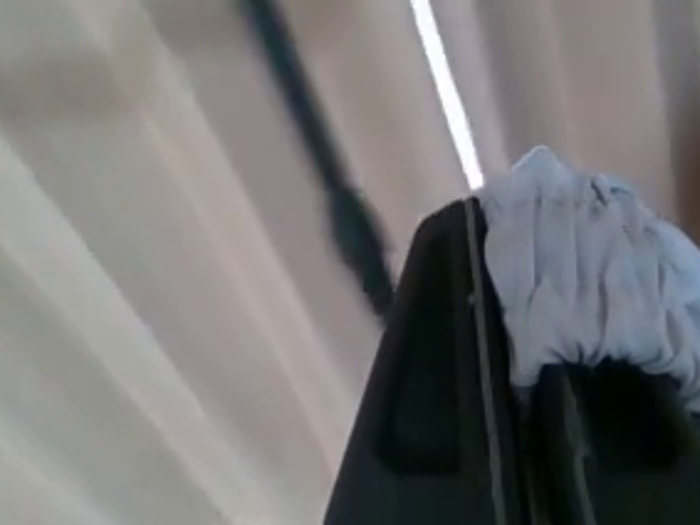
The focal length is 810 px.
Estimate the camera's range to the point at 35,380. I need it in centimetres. 86.0 cm from the camera.
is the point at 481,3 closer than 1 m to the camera Yes.
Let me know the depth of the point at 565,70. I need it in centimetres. That's 67.6 cm.
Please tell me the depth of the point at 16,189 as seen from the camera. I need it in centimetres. It's about 70.0 cm away.
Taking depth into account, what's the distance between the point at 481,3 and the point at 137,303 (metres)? 0.425 m or so.
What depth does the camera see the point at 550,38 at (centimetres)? Maybe 65.5 cm.
